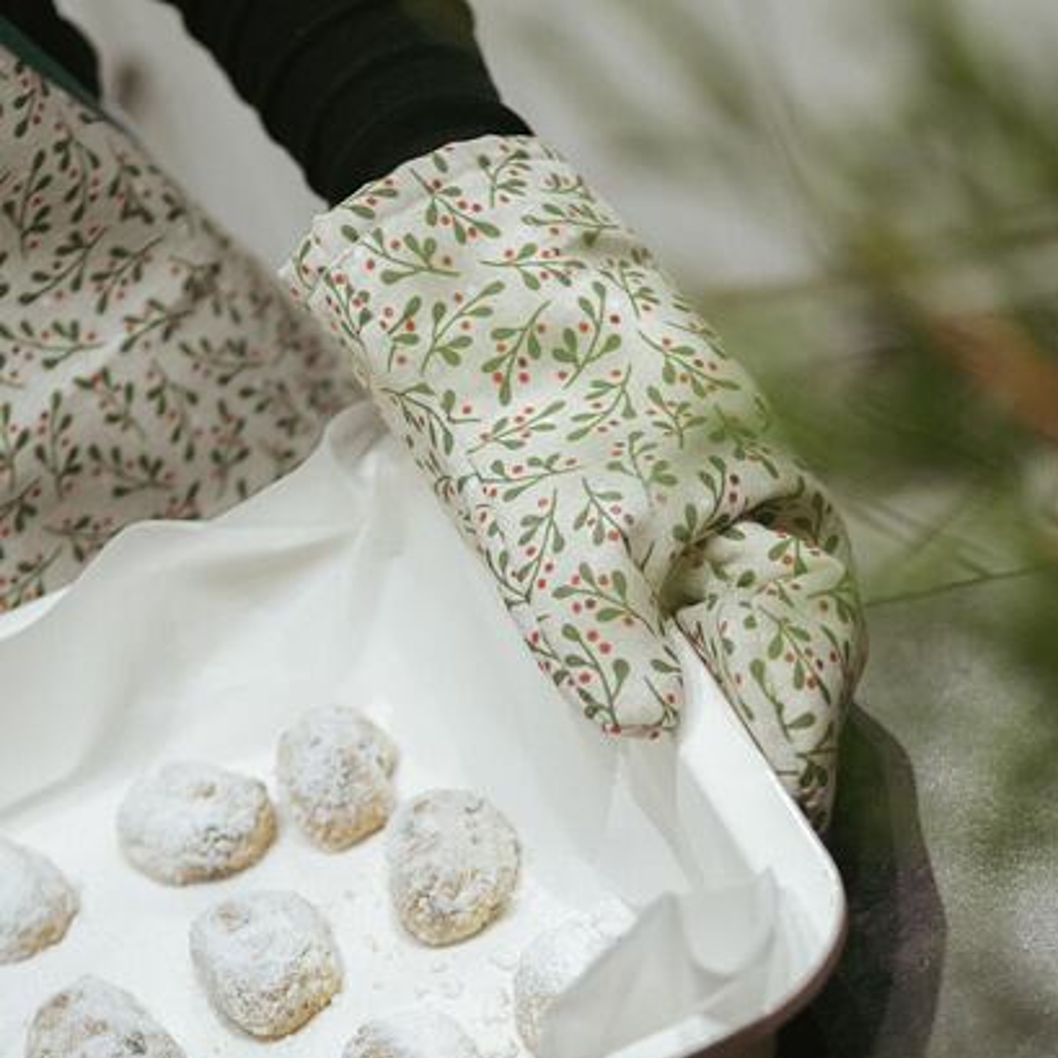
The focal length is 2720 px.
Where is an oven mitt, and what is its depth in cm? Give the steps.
Pixel: (593, 448)
Edge pixels: (386, 179), (831, 790)
Size in the image = sqrt((831 - 386)^2 + (790 - 179)^2) = 756 px
Physical size: about 23.5 cm
Distance = focal length * physical size / size in the image = 2720 * 23.5 / 756 = 84.6 cm
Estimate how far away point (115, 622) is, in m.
0.949
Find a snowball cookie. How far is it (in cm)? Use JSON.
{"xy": [102, 1054], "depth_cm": 84.8}
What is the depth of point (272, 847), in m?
0.944
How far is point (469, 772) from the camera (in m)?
0.947
